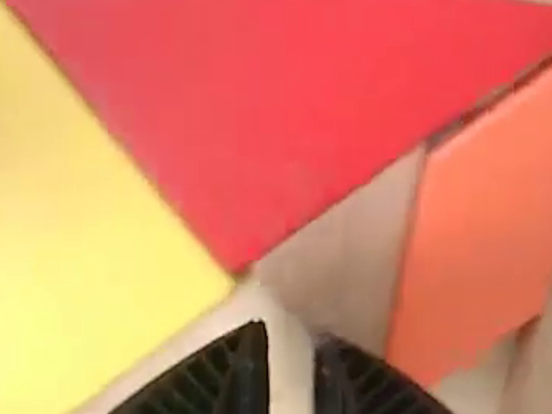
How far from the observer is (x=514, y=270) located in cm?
12.7

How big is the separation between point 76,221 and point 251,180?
1.27 inches

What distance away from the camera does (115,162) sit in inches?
4.97

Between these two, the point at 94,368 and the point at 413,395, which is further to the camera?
the point at 94,368

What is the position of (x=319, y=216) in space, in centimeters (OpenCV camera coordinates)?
(0.8, 0.2, 12.7)

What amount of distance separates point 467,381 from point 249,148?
0.061m

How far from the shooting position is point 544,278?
127mm

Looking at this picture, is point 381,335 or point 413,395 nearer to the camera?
point 413,395

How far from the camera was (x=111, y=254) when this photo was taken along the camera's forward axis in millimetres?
131

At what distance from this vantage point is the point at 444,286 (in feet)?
0.420

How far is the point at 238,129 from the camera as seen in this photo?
123 mm

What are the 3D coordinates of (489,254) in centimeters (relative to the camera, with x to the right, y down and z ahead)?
(3.8, 0.8, 12.6)

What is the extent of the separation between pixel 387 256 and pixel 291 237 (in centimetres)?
1.8

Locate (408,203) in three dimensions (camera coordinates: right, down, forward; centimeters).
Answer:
(2.3, -0.1, 12.7)

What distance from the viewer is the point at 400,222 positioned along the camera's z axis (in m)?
0.128

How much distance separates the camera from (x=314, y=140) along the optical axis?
0.123m

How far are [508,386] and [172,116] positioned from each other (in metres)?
0.081

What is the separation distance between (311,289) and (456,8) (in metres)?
0.054

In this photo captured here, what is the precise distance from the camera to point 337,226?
0.128m

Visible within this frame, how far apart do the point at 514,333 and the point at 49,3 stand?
0.100 m
